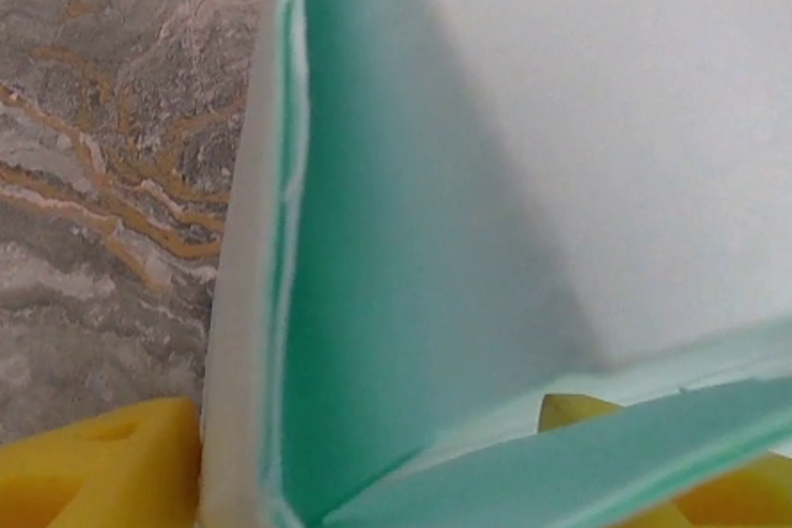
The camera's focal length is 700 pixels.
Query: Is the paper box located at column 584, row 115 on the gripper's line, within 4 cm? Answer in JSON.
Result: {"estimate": false}
